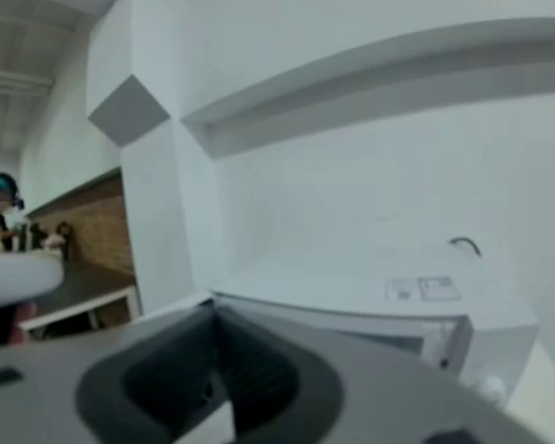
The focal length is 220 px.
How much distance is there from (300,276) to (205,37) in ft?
2.573

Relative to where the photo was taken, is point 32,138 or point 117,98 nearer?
point 117,98

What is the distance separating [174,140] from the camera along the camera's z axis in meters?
0.665

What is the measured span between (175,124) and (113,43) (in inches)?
17.72

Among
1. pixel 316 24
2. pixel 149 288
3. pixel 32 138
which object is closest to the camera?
pixel 316 24

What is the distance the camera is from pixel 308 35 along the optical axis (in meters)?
0.462

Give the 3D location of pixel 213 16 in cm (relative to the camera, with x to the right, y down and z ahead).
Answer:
(-16.8, -69.3, 54.1)

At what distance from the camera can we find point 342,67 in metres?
0.550

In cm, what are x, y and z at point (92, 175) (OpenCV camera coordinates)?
(-118.2, -29.0, 107.1)

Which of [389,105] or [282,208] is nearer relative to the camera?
[389,105]

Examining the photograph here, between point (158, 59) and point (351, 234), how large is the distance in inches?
35.35

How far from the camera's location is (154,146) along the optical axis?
0.711 metres

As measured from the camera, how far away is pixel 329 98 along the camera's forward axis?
64.8cm

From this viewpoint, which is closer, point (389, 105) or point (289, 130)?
point (389, 105)

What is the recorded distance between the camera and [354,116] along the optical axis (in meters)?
0.633

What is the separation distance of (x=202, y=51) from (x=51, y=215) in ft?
10.457

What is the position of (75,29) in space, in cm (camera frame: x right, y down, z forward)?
(-192.4, -200.6, 111.0)

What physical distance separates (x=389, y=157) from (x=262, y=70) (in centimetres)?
42.9

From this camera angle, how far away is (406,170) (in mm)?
605

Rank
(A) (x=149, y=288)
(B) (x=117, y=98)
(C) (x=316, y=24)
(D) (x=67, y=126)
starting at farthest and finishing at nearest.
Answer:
(D) (x=67, y=126)
(A) (x=149, y=288)
(B) (x=117, y=98)
(C) (x=316, y=24)

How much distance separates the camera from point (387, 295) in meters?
0.277

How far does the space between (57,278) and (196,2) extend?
3.245ft

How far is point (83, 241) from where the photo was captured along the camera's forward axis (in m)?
1.518
